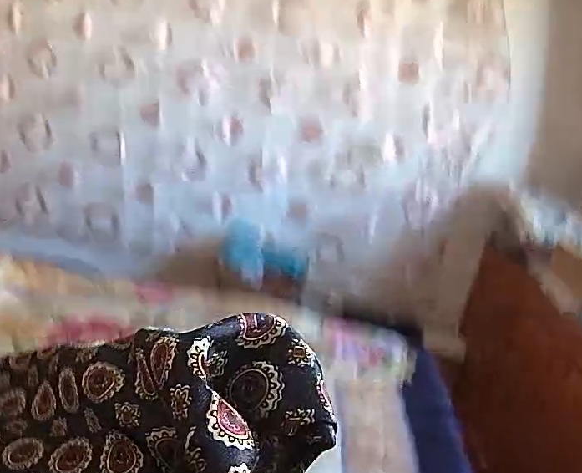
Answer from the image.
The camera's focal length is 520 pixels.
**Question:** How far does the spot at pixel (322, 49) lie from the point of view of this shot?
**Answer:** Roughly 189 cm

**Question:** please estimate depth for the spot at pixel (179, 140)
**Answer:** Roughly 198 cm

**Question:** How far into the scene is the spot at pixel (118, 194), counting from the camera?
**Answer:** Roughly 202 cm

